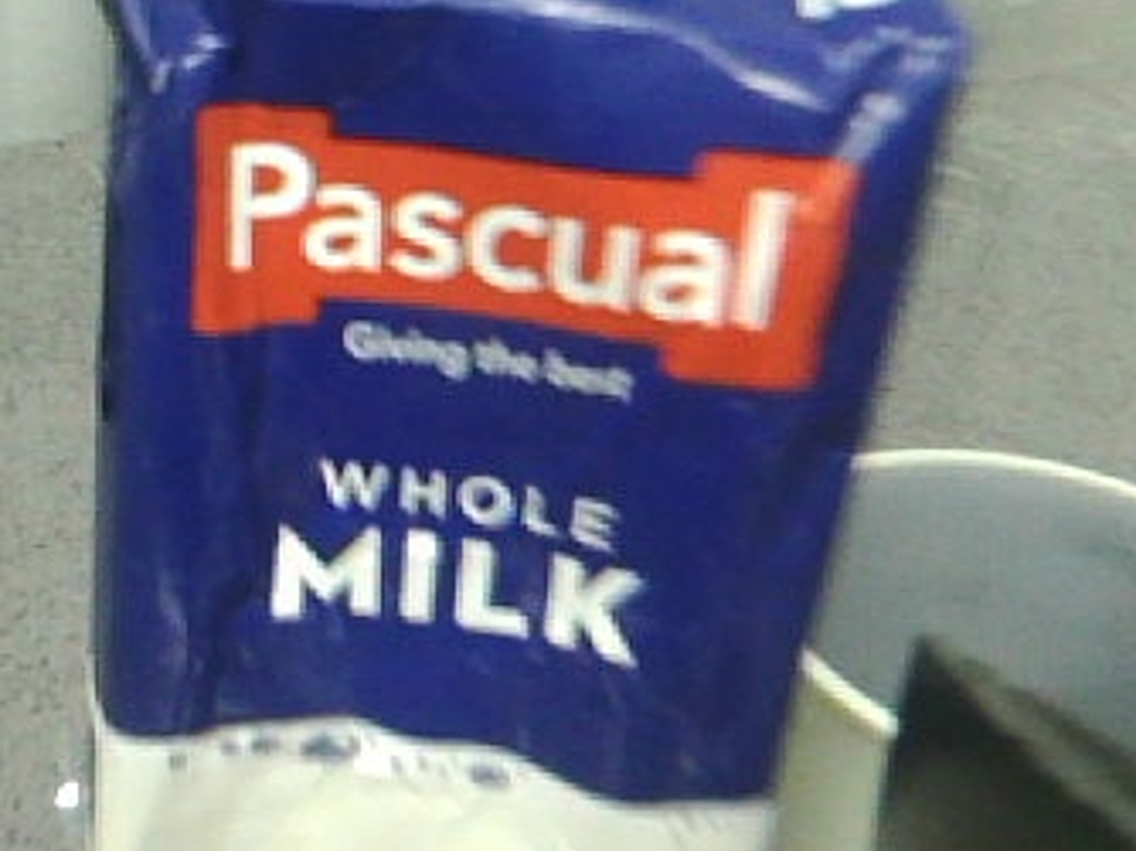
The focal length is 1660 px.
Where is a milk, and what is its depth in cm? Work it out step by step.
Pixel: (515, 451)
Endpoints: (98, 481), (846, 489)
Size in the image = sqrt((846 - 98)**2 + (489 - 481)**2) = 748 px
Real size ~ 6.8 cm
Distance from the camera = focal length * real size / size in the image = 1660 * 6.8 / 748 = 15.1 cm
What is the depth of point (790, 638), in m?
0.156
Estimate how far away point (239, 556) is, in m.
0.156
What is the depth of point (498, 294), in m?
0.140
